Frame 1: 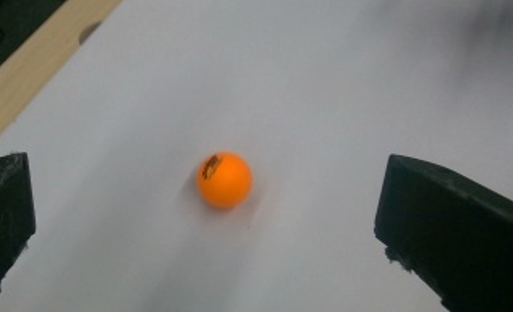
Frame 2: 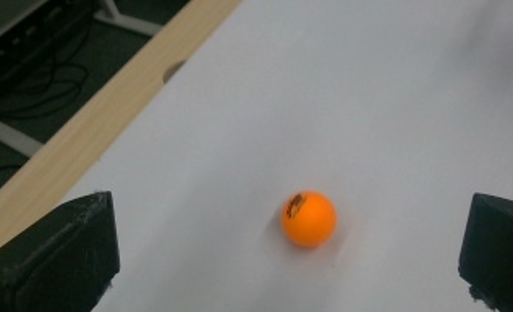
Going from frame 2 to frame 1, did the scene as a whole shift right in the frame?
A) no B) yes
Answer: A) no
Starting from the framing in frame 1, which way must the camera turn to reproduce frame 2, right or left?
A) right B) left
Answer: B) left
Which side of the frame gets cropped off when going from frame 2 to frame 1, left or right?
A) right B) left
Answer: B) left
